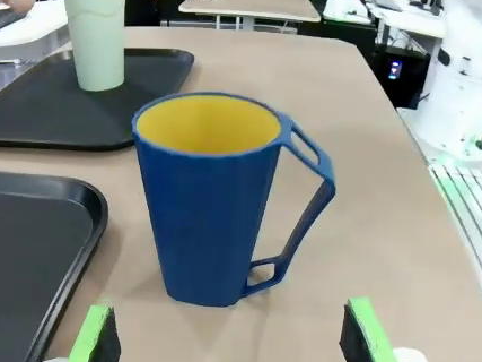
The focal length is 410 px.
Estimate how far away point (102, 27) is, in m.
0.481
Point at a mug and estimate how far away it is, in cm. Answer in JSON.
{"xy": [215, 204], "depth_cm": 19.4}
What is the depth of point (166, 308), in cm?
24.8
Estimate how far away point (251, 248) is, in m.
0.232
